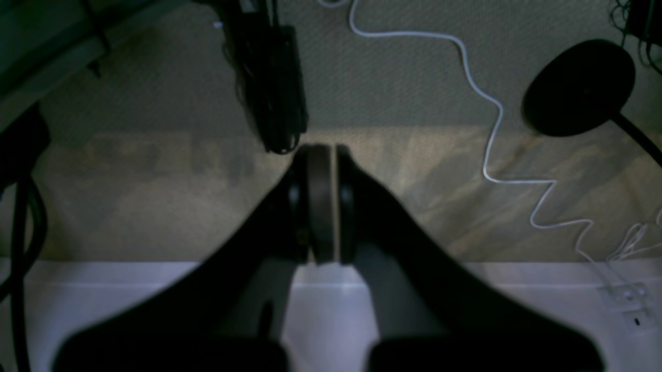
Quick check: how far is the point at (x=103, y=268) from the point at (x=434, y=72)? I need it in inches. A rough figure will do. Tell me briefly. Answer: Going straight from the point at (x=103, y=268) to the point at (x=434, y=72) covers 53 in.
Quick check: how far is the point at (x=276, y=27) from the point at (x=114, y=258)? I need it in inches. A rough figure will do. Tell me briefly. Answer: Going straight from the point at (x=276, y=27) to the point at (x=114, y=258) covers 43 in.
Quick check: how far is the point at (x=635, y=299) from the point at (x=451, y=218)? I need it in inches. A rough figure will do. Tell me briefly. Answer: Going straight from the point at (x=635, y=299) to the point at (x=451, y=218) covers 34 in.
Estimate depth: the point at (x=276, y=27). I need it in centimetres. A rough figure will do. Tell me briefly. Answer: The distance from the camera to the point at (x=276, y=27) is 51 cm.
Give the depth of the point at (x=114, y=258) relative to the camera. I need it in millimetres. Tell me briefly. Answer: The point at (x=114, y=258) appears at a camera distance of 1076 mm.
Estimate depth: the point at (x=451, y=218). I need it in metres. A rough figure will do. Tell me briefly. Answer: The distance from the camera to the point at (x=451, y=218) is 0.91 m.
